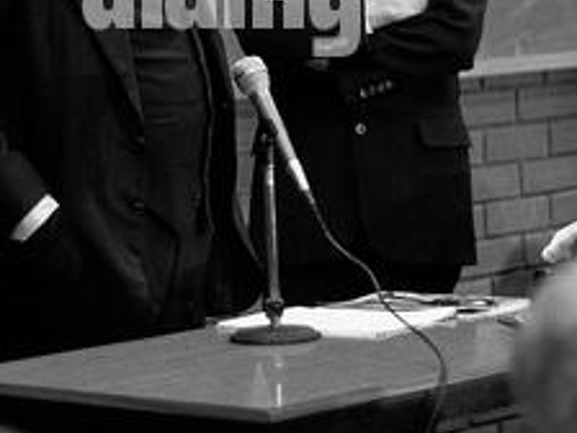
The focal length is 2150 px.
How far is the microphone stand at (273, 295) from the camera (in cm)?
318.4
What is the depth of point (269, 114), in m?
3.008
